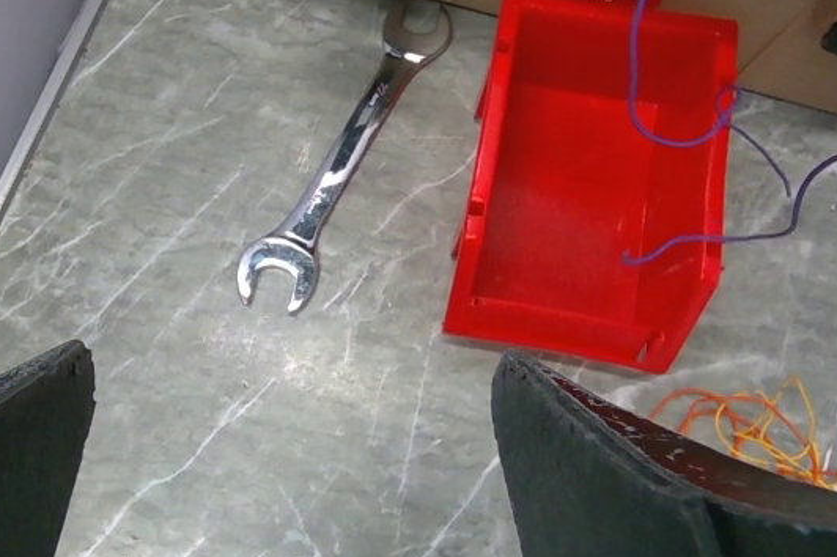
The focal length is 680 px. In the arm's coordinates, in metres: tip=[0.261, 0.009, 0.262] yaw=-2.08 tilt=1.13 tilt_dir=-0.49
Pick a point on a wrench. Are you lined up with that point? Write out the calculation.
Wrench: pixel (282, 250)
Spot straight below the gripper: (328, 414)
Gap right in the image ≈ -0.029 m
Gap up in the image ≈ 0.096 m
Image right, in the arm's axes = (cos(yaw), sin(yaw)) = (cos(-2.08), sin(-2.08)) = (-0.487, -0.873)
Image up, in the arm's axes = (-sin(yaw), cos(yaw)) = (0.873, -0.487)
Move = gap right × image right + gap up × image up = -0.029 × (-0.487, -0.873) + 0.096 × (0.873, -0.487) = (0.098, -0.021) m
Goal = tip + move = (0.261, 0.009) + (0.098, -0.021) = (0.359, -0.012) m
Distance to move = √(0.098² + (-0.021)²) = 0.100 m
Lined up (within 0.02 m)? 0.100 ≥ 0.02, so no
